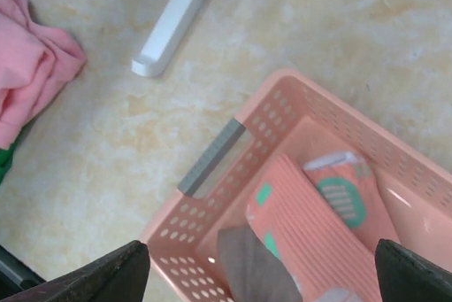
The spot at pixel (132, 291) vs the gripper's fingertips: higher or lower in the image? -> Lower
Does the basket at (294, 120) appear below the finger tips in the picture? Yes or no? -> No
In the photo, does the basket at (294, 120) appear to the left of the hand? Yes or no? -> No
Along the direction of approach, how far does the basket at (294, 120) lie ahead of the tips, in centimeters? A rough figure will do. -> 23
